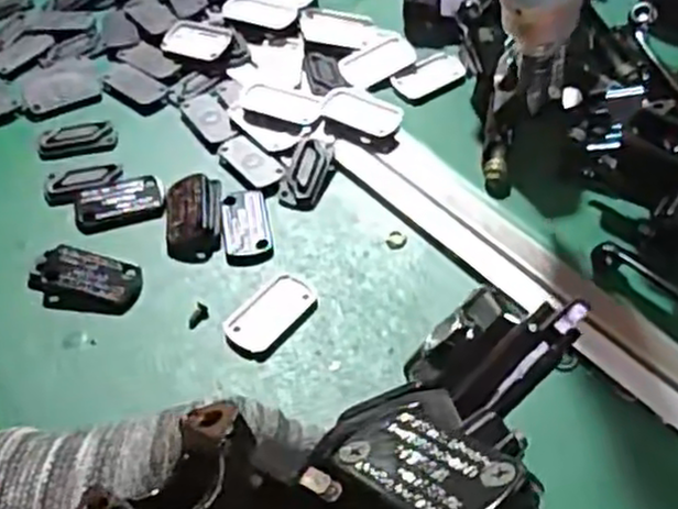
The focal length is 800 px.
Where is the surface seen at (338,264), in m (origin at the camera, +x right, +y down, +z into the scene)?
(0.000, 0.006, 0.464)

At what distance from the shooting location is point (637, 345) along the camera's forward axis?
413mm

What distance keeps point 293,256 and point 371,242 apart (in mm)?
46

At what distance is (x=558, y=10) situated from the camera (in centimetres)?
38.2

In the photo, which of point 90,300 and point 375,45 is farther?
point 375,45

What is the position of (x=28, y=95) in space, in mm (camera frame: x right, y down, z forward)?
(-205, -106, 560)

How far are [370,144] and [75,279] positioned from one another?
193mm

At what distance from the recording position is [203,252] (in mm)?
472

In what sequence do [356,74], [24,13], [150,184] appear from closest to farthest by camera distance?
1. [150,184]
2. [356,74]
3. [24,13]

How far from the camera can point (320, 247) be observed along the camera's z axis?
0.471m

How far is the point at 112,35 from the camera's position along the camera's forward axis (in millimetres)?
599

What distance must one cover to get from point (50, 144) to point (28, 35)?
0.382 ft

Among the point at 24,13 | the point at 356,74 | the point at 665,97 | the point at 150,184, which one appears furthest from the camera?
the point at 24,13

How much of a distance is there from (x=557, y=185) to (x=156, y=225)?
0.249 m

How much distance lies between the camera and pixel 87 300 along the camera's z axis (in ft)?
1.490

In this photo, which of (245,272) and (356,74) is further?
(356,74)

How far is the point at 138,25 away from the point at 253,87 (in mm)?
113

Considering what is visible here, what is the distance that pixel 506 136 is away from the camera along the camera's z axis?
499 millimetres

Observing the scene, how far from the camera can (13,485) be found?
247mm

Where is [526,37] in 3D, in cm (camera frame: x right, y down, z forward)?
(9.3, -10.7, 39.4)

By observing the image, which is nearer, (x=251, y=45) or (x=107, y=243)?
(x=107, y=243)

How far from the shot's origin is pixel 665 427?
0.388 meters

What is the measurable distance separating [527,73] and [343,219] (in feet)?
0.449
